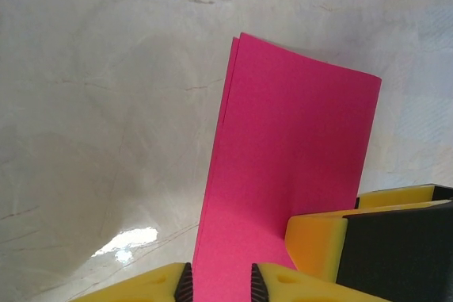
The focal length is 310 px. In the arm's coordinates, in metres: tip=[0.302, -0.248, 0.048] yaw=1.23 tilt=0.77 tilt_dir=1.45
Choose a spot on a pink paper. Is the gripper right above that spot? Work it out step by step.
Pink paper: at (296, 117)
Spot straight below the gripper: (164, 239)
Error right in the picture ≈ 0.069 m
Error up in the picture ≈ 0.037 m
Picture right, in the arm's axes = (cos(yaw), sin(yaw)) = (cos(1.23), sin(1.23)) = (0.334, 0.942)
Picture up, in the arm's axes = (-sin(yaw), cos(yaw)) = (-0.942, 0.334)
Move = error right × picture right + error up × picture up = 0.069 × (0.334, 0.942) + 0.037 × (-0.942, 0.334) = (-0.012, 0.077) m
Goal = tip + move = (0.302, -0.248) + (-0.012, 0.077) = (0.290, -0.171) m
Distance to move = √((-0.012)² + 0.077²) = 0.078 m
Lined up (within 0.02 m)? 0.078 ≥ 0.02, so no
